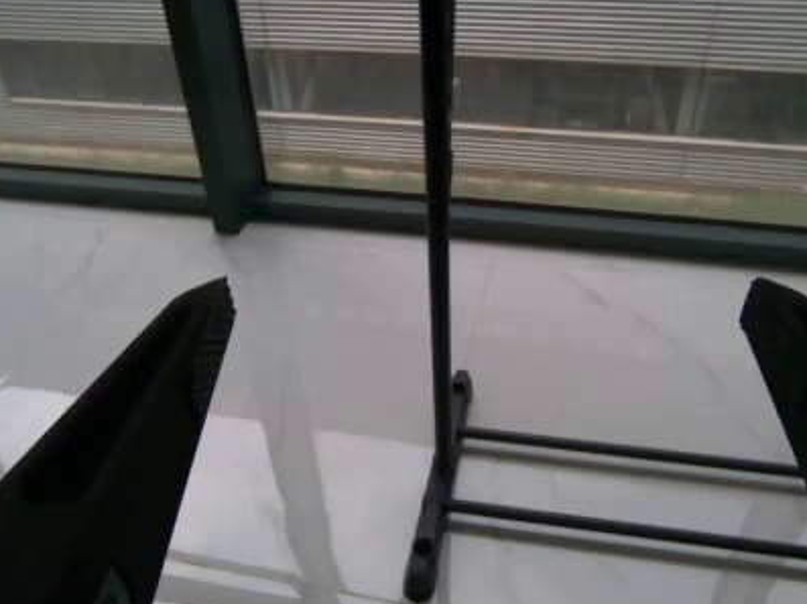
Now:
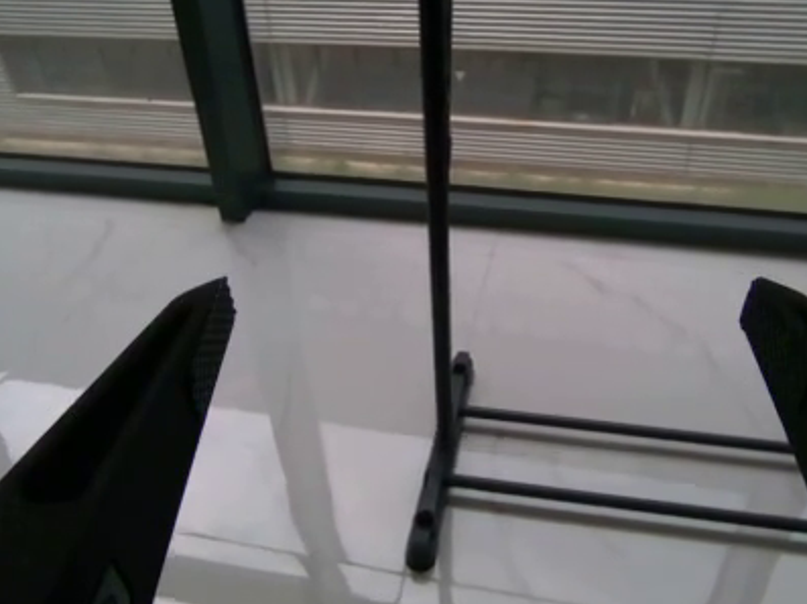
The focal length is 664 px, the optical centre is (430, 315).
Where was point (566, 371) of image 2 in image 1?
[565, 387]
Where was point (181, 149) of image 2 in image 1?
[175, 154]
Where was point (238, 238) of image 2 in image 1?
[232, 250]
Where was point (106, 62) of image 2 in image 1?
[100, 67]
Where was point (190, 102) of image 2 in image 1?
[183, 108]
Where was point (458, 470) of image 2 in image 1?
[457, 495]
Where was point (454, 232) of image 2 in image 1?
[453, 243]
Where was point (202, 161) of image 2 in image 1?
[195, 170]
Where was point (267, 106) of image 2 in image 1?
[261, 112]
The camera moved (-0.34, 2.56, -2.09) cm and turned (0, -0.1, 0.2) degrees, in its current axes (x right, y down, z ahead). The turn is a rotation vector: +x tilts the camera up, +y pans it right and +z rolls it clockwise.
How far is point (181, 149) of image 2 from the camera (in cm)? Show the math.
Match in image 1: (175, 154)
Lens distortion: small
Without the rotation = (175, 154) rotated by (0, 0.1, -0.2) degrees = (176, 155)
Disparity in y = 155 - 149 = 6 px, too small to triangulate
Depth ~ 160.8 cm
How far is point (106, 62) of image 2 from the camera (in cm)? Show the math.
Match in image 1: (100, 67)
Lens distortion: small
Without the rotation = (100, 67) rotated by (0, 0.1, -0.2) degrees = (101, 68)
Disparity in y = 68 - 62 = 6 px, too small to triangulate
Depth ~ 150.9 cm
